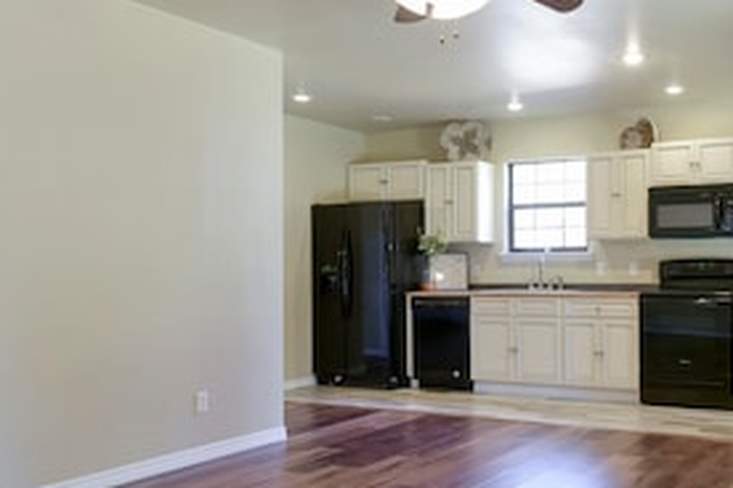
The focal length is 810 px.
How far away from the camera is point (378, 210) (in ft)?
25.2

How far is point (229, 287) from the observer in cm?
531

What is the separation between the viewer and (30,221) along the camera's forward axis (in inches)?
171

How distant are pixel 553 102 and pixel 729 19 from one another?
101 inches

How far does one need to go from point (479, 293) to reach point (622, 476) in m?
3.29

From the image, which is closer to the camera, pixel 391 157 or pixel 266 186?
pixel 266 186

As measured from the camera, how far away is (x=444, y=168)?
7.85 meters

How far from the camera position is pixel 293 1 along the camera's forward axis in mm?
4510

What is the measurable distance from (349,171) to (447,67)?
9.44 ft

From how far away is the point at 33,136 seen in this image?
4.38 m

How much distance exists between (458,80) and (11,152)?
3.13 metres

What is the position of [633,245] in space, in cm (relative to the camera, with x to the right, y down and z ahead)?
(243, 1, 708)

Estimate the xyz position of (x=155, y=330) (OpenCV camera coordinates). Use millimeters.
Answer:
(-1136, 496, 4857)

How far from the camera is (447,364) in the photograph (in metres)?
7.54

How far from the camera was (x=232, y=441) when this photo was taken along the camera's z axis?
5.28 m

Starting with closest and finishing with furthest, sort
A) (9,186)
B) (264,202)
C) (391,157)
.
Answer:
(9,186) < (264,202) < (391,157)

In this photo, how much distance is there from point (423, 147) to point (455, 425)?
3.45 metres

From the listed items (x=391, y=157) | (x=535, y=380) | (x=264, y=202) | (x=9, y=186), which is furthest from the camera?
(x=391, y=157)

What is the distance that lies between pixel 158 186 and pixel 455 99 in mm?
2901

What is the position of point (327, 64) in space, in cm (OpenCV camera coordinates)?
(-22, -123, 586)

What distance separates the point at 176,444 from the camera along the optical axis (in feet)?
16.2

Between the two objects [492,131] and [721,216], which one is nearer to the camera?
[721,216]

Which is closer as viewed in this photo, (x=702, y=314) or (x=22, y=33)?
(x=22, y=33)
